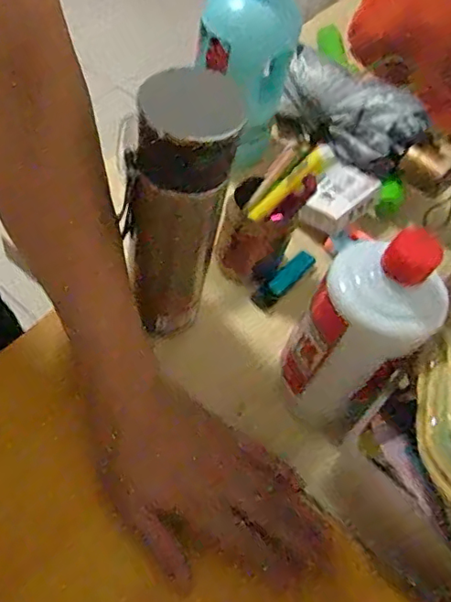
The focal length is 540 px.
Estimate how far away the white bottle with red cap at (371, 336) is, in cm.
39.6
